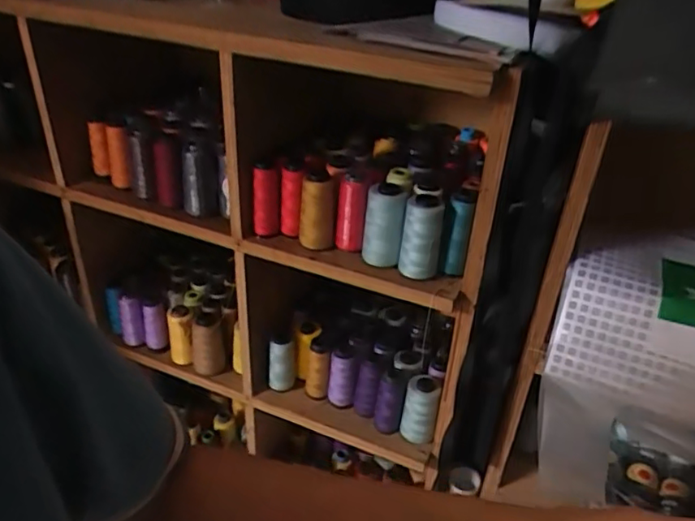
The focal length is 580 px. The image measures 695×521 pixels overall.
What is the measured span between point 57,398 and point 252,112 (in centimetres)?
52.8

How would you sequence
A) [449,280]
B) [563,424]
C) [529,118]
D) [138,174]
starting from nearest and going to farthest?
[529,118] < [563,424] < [449,280] < [138,174]

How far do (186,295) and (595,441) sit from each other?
0.710 meters

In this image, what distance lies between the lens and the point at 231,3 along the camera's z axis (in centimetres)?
80.3

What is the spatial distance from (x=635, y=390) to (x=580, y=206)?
8.29 inches

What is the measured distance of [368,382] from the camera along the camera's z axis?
3.077 feet

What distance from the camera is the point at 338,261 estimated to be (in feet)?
2.627

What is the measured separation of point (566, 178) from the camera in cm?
64.8

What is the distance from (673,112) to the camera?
0.538 metres

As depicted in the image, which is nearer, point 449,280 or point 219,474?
point 219,474

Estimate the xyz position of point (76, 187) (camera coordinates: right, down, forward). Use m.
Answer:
(-0.431, -0.116, 0.924)

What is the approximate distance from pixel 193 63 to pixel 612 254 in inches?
25.09

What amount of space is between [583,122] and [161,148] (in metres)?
0.567

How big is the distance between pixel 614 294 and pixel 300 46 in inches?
17.65

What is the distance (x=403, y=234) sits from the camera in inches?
28.99

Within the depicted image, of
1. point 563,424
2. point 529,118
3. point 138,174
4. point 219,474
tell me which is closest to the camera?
point 219,474

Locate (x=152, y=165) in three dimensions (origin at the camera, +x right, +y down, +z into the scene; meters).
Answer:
(-0.287, -0.139, 0.854)

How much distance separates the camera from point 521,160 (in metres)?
0.637

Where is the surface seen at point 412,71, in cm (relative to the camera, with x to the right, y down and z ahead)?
(6.7, -19.6, 60.0)

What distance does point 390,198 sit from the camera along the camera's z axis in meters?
0.736

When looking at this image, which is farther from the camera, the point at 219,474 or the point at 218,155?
the point at 218,155

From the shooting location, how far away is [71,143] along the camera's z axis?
906 millimetres

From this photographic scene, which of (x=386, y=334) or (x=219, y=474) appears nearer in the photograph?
(x=219, y=474)
